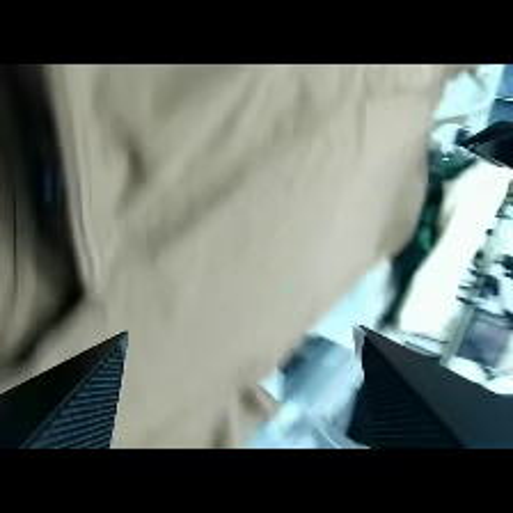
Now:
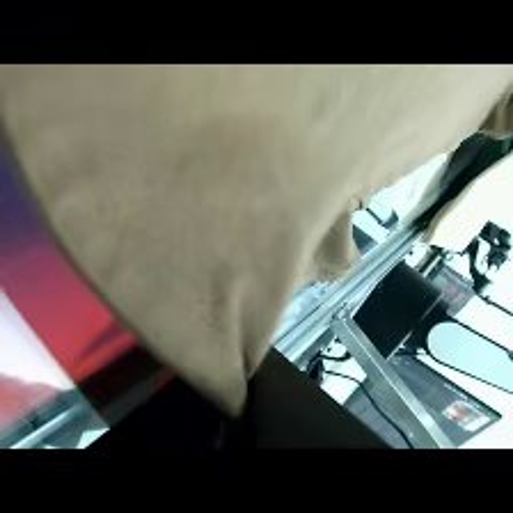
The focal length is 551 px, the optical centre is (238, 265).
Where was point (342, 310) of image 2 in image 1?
[325, 425]
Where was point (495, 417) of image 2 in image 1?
out of view
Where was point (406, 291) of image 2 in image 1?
[384, 388]
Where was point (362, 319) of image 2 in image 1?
[358, 419]
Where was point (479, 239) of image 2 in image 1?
[503, 278]
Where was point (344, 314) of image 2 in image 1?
[327, 428]
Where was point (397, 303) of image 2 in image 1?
[379, 400]
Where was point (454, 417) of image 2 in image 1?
out of view
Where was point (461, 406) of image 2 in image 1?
out of view
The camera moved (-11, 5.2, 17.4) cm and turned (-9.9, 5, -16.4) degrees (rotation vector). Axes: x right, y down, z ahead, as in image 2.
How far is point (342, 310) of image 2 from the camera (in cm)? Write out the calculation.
In image 1: (325, 425)
Lens distortion: small
Corrected for the turn = (325, 425) rotated by (9.9, -5, 16.4) degrees = (241, 337)
Parallax in x = 241 - 342 = -101 px
Pixels from centre = 241 - 238 = 3 px
Depth = (focal length * move right - pixels from centre * move ahead) / parallax = (551 * (-11) - 3 * 17.4) / (-101) = (-6061 - 52.2) / (-101) = -6113.2 / (-101) = 60.5 cm
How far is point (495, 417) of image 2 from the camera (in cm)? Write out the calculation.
In image 1: out of view, so can't triangulate
Depth by eye ~ 161.7 cm
